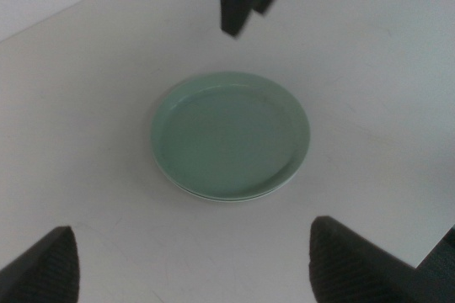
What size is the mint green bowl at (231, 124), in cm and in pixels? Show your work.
Physical size: about 18.9 cm
Opposite edges: (151, 137), (309, 137)
Size in pixels = 309 - 151 = 158 px
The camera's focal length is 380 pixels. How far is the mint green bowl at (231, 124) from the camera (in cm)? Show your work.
Depth = focal length * physical size / size in pixels = 380 * 18.9 / 158 = 45.5 cm
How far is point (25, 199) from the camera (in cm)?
44.1
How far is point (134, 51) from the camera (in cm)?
58.9
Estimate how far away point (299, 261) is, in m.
0.388
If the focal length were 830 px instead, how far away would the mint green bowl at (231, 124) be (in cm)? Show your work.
Depth = focal length * physical size / size in pixels = 830 * 18.9 / 158 = 99.3 cm
